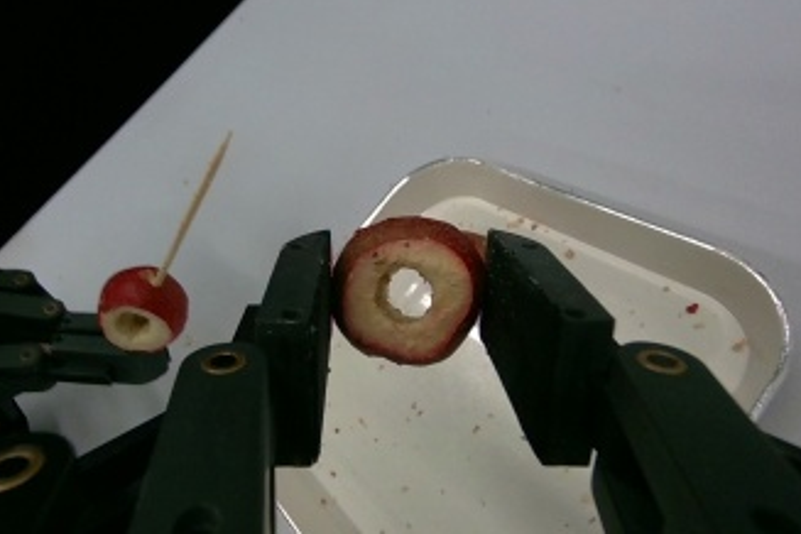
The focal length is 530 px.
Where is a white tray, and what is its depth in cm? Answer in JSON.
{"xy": [429, 466], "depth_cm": 18.0}
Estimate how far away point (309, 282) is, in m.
0.08
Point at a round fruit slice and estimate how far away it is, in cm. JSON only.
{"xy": [410, 246], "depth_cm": 8.8}
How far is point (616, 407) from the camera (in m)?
0.06
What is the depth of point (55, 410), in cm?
30.3
